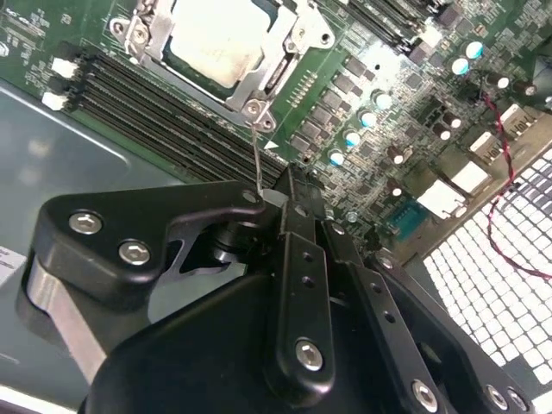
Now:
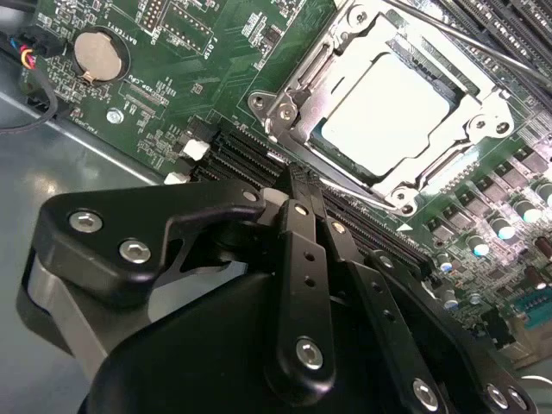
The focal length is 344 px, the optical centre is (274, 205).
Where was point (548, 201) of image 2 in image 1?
[377, 104]
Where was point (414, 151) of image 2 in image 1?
[252, 63]
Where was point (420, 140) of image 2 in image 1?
[254, 51]
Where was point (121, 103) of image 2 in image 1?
[4, 36]
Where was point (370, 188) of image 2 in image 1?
[226, 103]
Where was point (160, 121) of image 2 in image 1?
[41, 52]
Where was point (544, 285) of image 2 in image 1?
[399, 191]
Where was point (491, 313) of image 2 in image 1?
[370, 231]
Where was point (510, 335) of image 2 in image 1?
[379, 243]
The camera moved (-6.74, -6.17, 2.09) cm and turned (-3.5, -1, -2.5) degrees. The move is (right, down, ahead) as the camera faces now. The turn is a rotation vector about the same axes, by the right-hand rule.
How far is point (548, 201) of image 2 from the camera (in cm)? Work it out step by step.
Same point in image 1: (377, 104)
Lens distortion: small
Without the rotation = (377, 104) rotated by (3.5, 1, 2.5) degrees = (391, 85)
Disparity in x = 391 − 548 = -157 px
Pixels from centre = 391 − 274 = 117 px
Depth = (focal length × move right − pixels from centre × move ahead) ÷ disparity = (344 × (-6.74) − 117 × 2.09) ÷ (-157) = (-2318.56 − 244.53) ÷ (-157) = -2563.09 ÷ (-157) = 16.3 cm
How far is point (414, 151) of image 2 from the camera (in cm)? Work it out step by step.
Same point in image 1: (252, 63)
Lens distortion: small
Without the rotation = (252, 63) rotated by (3.5, 1, 2.5) degrees = (264, 37)
Disparity in x = 264 − 414 = -150 px
Pixels from centre = 264 − 274 = -10 px
Depth = (focal length × move right − pixels from centre × move ahead) ÷ disparity = (344 × (-6.74) − (-10) × 2.09) ÷ (-150) = (-2318.56 − (-20.9)) ÷ (-150) = -2297.66 ÷ (-150) = 15.3 cm
